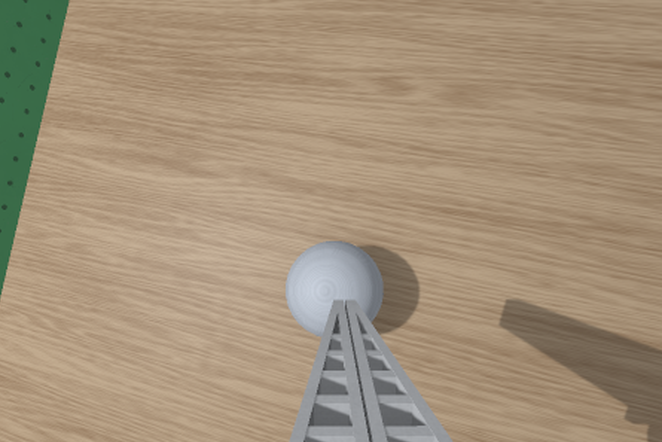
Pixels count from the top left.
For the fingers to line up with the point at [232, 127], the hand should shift 82 mm left.
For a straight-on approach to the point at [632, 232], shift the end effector 202 mm right and 7 mm up.
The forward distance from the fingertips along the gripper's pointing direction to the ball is 85 mm.
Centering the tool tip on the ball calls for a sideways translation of 2 mm left.
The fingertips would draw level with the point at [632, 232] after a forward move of 117 mm.
